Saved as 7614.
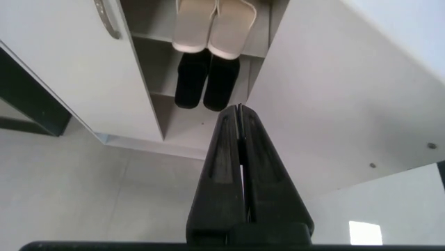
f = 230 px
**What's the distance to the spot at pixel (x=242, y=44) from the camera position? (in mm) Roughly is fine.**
507 mm

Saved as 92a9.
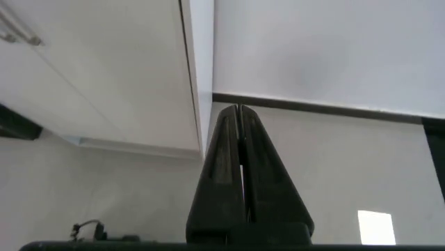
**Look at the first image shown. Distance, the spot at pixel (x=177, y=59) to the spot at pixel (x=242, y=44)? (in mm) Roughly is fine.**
307 mm

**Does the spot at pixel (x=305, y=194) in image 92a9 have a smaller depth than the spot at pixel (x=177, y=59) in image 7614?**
nope

